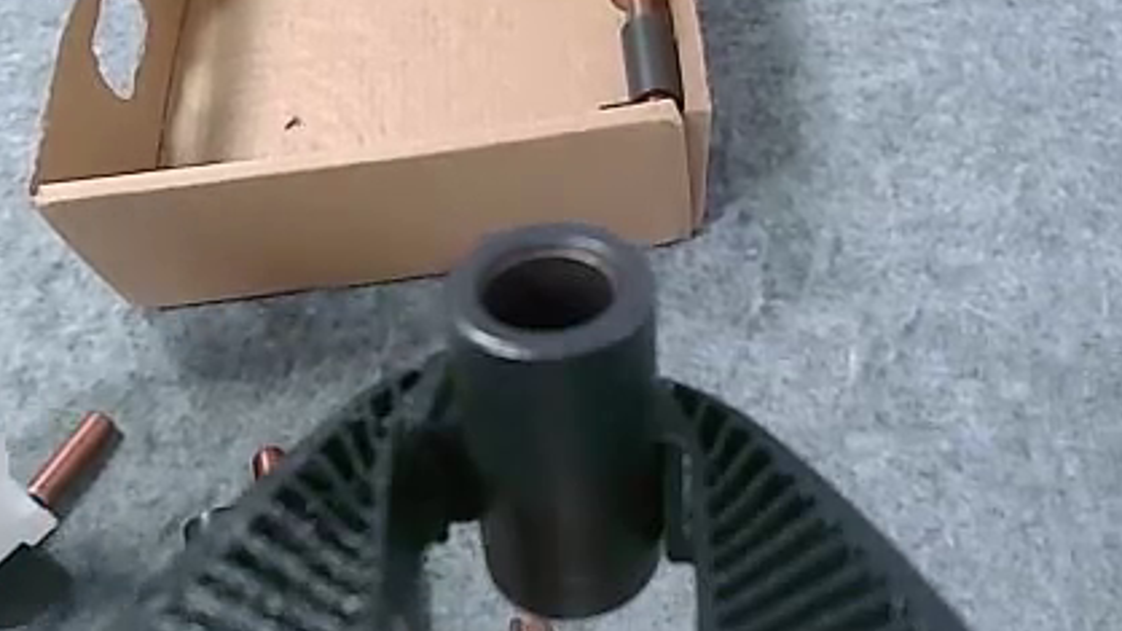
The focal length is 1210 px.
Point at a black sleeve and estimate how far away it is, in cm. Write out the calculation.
Pixel: (559, 412)
Endpoints: (458, 427), (656, 417)
Apparent span = sqrt((656 - 458)**2 + (427 - 417)**2) = 198 px
Real span ~ 2.0 cm
Distance from the camera = focal length * real span / apparent span = 1210 * 2.0 / 198 = 12.2 cm
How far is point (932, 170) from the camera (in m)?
0.392
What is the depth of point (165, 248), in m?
0.363
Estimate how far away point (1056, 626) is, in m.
0.313
